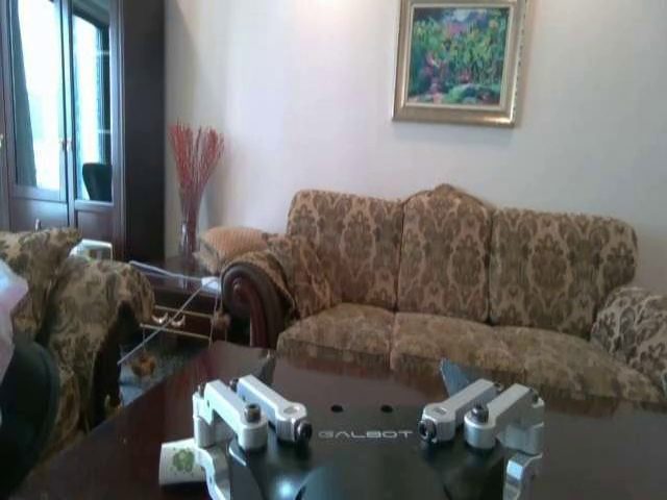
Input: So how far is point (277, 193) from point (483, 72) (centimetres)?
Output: 156.6
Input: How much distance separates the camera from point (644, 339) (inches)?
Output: 59.8
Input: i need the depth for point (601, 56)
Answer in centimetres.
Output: 212.2
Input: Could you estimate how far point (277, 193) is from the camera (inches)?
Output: 101.8
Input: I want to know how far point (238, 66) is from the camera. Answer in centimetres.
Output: 257.3
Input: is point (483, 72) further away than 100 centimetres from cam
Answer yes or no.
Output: yes
